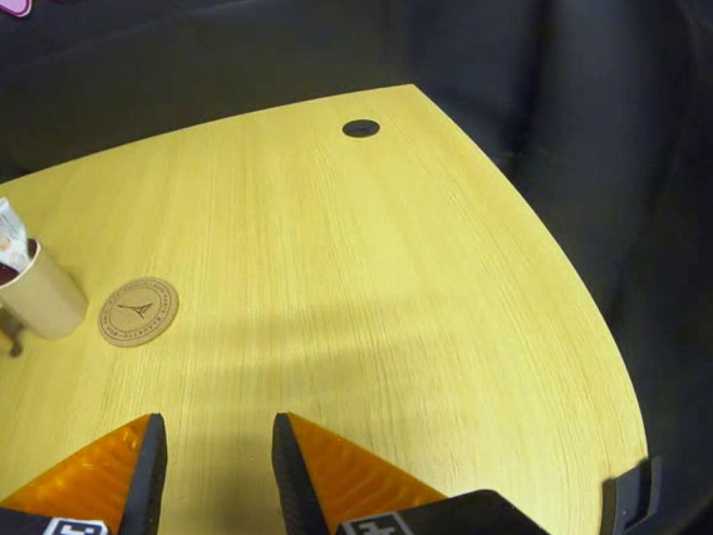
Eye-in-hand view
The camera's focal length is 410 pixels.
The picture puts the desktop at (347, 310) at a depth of 0.351 meters.
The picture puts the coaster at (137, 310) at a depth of 0.361 meters.
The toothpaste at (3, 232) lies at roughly 0.254 meters from the camera.
